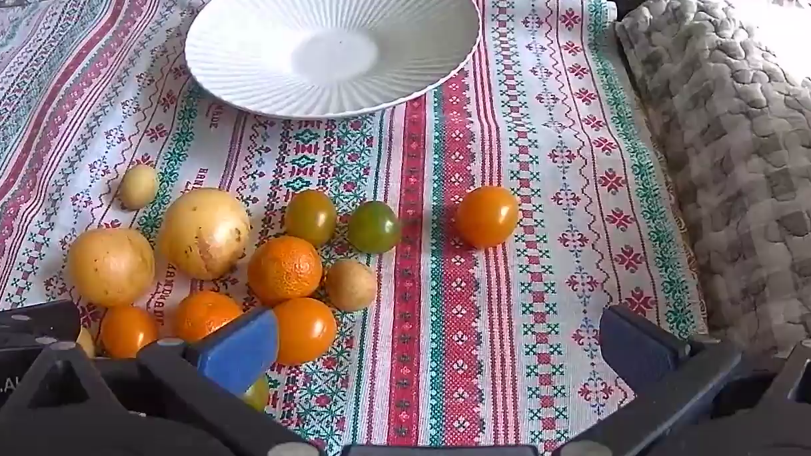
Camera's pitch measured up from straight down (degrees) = 32°
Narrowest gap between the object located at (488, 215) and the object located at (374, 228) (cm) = 3.2cm
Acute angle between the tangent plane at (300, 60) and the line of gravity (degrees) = 85°
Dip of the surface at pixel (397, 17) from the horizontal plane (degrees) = 25°
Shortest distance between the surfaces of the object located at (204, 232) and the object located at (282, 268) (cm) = 1.3cm
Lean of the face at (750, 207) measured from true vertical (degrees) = 35°
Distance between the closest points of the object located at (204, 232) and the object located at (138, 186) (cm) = 4.6cm
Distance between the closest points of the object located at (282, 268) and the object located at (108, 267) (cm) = 5.2cm
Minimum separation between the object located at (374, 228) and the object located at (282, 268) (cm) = 2.4cm
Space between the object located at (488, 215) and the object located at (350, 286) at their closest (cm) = 5.3cm
